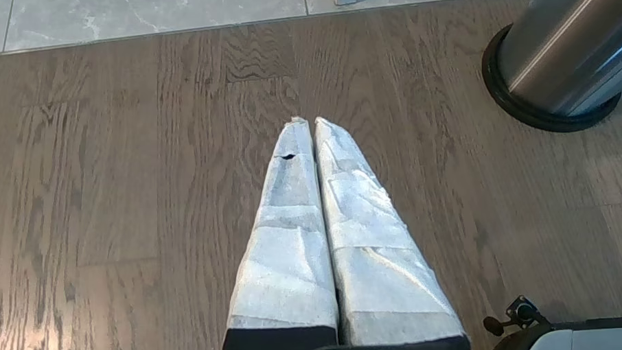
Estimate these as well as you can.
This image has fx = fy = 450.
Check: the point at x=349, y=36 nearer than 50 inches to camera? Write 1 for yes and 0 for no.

1

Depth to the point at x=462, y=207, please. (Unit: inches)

29.0 inches

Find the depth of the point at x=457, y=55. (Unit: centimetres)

84.9 centimetres

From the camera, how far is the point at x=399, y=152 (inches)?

30.3 inches

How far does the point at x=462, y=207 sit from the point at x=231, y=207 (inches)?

14.6 inches

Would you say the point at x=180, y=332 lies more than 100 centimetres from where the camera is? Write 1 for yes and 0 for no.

0

